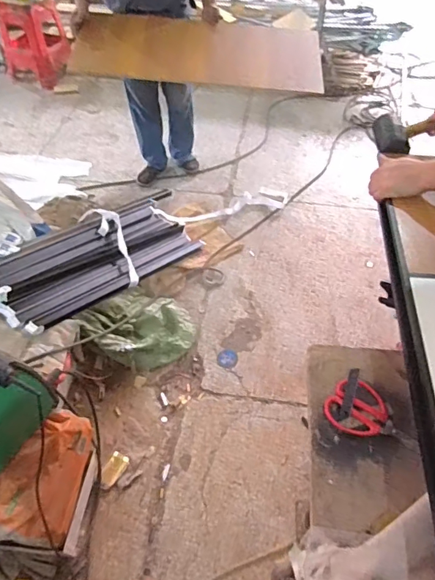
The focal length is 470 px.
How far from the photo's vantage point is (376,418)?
0.774 m

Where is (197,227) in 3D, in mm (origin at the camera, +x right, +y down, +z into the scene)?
(-100, -320, 2405)

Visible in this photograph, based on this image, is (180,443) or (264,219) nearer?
(180,443)

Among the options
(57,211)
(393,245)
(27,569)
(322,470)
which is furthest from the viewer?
(57,211)

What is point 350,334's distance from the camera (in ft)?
6.364

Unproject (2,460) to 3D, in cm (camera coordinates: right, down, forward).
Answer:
(-58.6, 46.5, 129.1)

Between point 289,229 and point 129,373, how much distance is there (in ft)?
3.766

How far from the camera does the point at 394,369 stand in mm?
835

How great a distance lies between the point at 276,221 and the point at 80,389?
1.321m

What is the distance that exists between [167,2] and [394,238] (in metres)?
1.745

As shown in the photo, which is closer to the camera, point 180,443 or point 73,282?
point 180,443

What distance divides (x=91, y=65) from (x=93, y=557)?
5.909 feet

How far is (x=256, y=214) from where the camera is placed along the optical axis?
8.236 ft

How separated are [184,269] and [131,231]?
31.3 centimetres

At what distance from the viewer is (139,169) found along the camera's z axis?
2.777 m

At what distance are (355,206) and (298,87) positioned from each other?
2.966 feet

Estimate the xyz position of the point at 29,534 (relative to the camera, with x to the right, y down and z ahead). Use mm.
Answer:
(-492, 643, 1234)

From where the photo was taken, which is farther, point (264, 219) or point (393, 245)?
point (264, 219)

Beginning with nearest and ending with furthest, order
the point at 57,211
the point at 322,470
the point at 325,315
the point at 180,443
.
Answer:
the point at 322,470
the point at 180,443
the point at 325,315
the point at 57,211

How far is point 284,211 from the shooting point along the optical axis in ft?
8.326

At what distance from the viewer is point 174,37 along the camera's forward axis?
199.0 cm

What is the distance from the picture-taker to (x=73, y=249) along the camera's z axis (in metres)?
1.941

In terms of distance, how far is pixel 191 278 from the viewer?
2.185 m
